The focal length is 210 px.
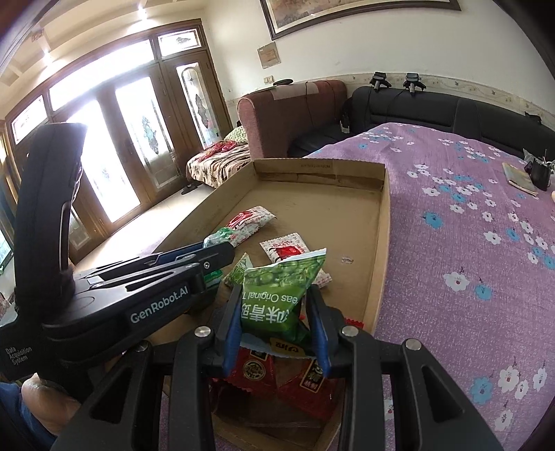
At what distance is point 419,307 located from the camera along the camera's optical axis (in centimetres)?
13.2

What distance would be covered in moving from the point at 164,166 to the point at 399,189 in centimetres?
302.5

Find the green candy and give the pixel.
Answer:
(219, 239)

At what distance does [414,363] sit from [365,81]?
194.0 centimetres

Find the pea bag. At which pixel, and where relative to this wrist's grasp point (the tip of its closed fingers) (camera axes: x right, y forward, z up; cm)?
(281, 291), offset (0.1, -3.0, 0.9)

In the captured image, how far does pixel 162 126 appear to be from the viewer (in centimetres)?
232.6

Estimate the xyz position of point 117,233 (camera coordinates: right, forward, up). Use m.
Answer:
(-2.093, 2.229, 0.010)

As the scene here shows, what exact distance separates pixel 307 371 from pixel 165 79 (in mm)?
3302

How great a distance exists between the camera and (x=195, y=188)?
8.547ft

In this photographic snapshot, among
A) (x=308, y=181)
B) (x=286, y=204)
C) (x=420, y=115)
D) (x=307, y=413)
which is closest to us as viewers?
(x=307, y=413)

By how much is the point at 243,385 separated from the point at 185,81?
3.39 metres

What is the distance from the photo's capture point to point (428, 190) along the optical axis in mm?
237

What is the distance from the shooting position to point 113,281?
8.3cm

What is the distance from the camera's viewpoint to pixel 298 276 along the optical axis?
0.342 feet

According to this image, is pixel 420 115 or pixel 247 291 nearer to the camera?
pixel 247 291

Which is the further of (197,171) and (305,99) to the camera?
(197,171)

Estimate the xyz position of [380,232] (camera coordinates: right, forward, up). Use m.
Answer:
(0.101, 0.191, 0.002)

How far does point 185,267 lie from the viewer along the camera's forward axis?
0.10 m

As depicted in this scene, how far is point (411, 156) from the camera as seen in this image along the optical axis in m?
0.33
